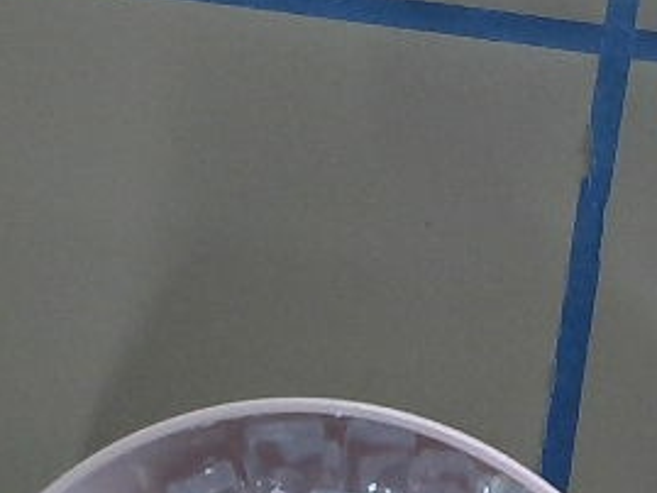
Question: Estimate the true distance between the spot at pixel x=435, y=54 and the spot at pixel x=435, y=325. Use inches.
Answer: 3.5

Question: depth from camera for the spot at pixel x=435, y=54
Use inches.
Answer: 14.6

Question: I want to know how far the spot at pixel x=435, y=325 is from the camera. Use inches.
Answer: 14.7

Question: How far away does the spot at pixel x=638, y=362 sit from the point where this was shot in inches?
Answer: 14.2

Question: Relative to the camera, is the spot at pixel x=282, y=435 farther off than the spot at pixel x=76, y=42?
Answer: No

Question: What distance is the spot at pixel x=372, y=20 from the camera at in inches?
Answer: 14.7

